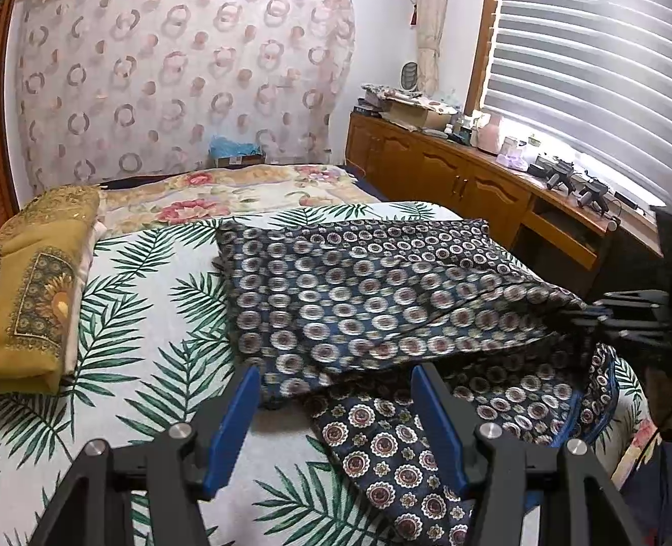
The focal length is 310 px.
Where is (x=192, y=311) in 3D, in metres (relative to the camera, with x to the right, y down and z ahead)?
(-0.121, 0.031, 0.242)

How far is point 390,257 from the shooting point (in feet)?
1.072

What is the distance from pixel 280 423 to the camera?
0.573 ft

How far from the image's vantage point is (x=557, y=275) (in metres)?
1.271

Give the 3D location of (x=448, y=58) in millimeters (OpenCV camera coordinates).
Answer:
(770, -1506, 1687)

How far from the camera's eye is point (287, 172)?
1386 millimetres

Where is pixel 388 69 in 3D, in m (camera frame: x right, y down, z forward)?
(0.406, -1.596, 2.034)

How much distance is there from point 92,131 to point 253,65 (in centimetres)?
109.3

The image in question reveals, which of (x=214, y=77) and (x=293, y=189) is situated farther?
(x=214, y=77)

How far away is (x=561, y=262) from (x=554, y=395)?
1.369 meters

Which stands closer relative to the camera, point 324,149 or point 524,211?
point 524,211

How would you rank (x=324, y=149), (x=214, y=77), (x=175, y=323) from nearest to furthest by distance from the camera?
(x=175, y=323)
(x=214, y=77)
(x=324, y=149)

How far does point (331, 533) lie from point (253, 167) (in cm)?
144.2

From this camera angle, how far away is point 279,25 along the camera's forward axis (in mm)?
1509

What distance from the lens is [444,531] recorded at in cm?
11.6

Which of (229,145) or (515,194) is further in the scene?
(229,145)

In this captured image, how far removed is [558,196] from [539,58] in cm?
97.8

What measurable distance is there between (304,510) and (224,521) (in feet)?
0.145

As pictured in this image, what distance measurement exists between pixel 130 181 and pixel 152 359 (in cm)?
131.0

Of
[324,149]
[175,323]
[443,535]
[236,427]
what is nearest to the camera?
[236,427]

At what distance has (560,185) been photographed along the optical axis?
3.765ft

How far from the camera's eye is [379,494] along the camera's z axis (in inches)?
5.41

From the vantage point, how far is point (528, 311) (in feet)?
0.720
